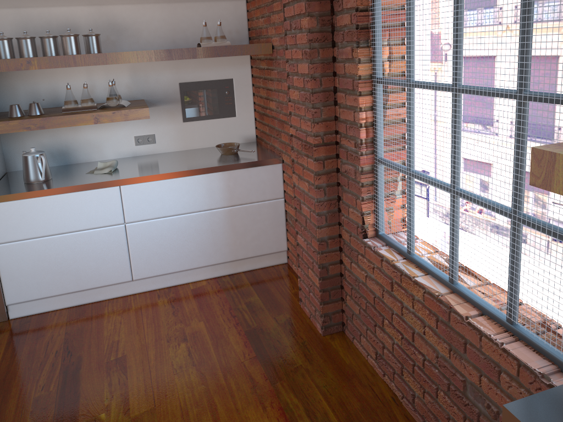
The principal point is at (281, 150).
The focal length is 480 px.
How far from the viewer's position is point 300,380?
2496mm

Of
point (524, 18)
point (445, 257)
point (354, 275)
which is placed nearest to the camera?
point (524, 18)

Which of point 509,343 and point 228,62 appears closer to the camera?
point 509,343

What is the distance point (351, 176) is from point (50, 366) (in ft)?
6.57

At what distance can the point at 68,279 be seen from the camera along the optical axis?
3.31m

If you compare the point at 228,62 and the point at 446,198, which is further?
the point at 446,198

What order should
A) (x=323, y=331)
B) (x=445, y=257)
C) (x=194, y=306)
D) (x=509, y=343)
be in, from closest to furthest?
(x=509, y=343), (x=445, y=257), (x=323, y=331), (x=194, y=306)

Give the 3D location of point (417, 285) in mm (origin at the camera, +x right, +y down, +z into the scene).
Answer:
(577, 573, 2050)

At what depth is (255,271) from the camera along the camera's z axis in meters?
3.73

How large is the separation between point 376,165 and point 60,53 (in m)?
2.33

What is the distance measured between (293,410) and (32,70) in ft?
9.78

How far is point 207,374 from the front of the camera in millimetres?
2587

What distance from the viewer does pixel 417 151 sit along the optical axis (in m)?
6.99

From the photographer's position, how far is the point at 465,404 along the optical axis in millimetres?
1821

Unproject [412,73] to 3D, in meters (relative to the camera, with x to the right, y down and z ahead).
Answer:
(0.56, -0.32, 2.05)

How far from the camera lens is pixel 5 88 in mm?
3601

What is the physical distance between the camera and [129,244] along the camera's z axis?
11.1 ft

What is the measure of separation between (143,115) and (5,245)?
1220mm

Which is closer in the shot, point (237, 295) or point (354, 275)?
point (354, 275)

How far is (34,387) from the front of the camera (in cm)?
257

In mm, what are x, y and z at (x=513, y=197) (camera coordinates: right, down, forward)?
(734, 150, 1533)

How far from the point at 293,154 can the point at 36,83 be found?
212 cm

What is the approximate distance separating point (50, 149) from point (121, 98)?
754 mm
